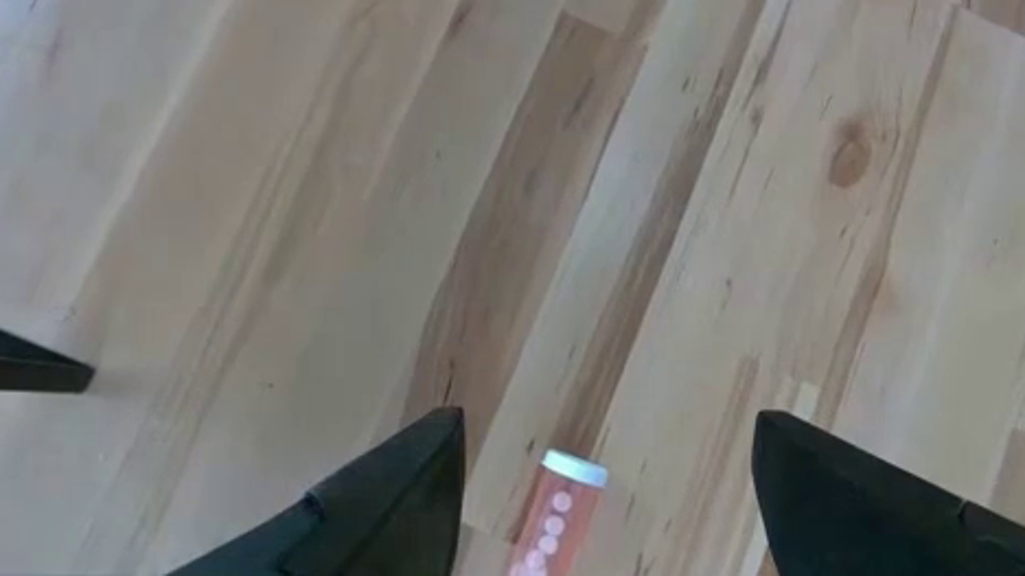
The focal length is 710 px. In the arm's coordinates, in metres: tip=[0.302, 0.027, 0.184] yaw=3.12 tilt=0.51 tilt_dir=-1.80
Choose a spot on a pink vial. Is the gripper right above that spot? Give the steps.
Pink vial: pixel (570, 480)
Where the gripper would land: (532, 434)
Offset right in the picture ≈ 0.015 m
Offset up in the picture ≈ -0.020 m
Picture right, in the arm's axes = (cos(yaw), sin(yaw)) = (cos(3.12), sin(3.12)) = (-1.000, 0.022)
Picture up, in the arm's axes = (-sin(yaw), cos(yaw)) = (-0.022, -1.000)
Move = offset right × picture right + offset up × picture up = 0.015 × (-1.000, 0.022) + (-0.020) × (-0.022, -1.000) = (-0.015, 0.020) m
New position = tip + move = (0.302, 0.027) + (-0.015, 0.020) = (0.287, 0.047) m
Length of the move = √((-0.015)² + 0.020²) = 0.025 m
Lined up (within 0.02 m)? 0.025 ≥ 0.02, so no
